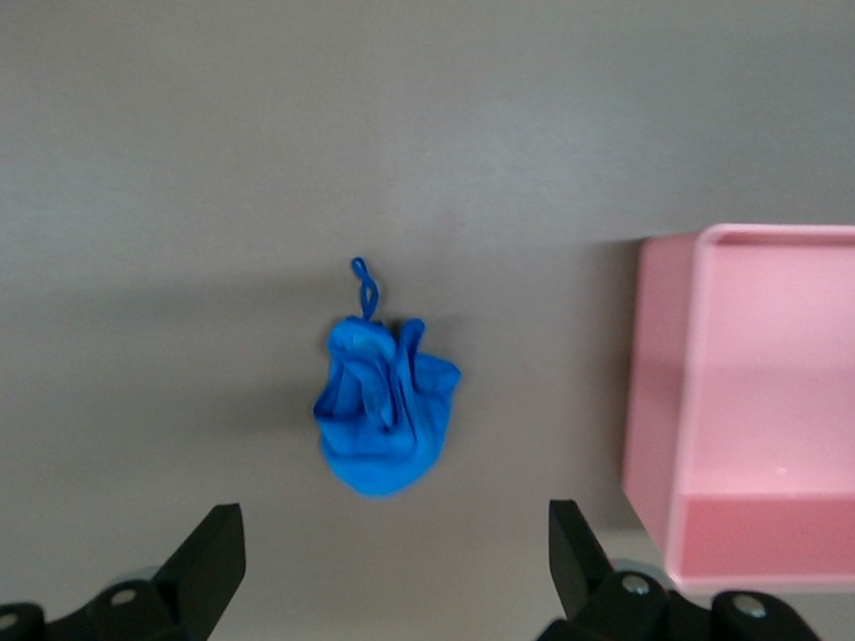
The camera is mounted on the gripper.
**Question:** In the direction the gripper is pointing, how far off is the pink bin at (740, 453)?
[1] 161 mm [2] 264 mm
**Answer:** 2

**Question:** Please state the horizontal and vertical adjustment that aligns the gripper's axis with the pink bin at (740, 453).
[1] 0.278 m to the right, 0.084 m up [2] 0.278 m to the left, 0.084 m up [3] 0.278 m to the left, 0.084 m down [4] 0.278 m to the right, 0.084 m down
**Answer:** 4

